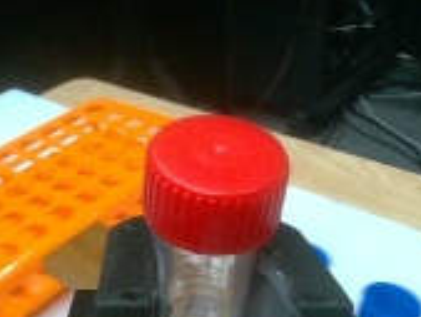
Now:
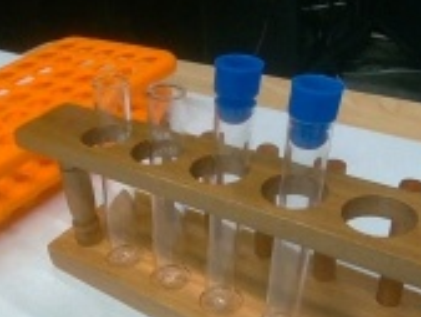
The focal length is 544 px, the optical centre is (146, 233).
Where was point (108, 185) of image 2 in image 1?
out of view
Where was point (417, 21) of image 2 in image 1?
out of view
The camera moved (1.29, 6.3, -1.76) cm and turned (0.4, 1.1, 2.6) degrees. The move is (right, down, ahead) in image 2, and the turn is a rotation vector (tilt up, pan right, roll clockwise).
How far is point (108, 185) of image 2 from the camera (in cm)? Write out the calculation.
In image 1: out of view, so can't triangulate
Estimated depth ≈ 25.4 cm
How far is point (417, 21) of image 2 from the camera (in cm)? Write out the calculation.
In image 1: out of view, so can't triangulate
Estimated depth ≈ 162.4 cm
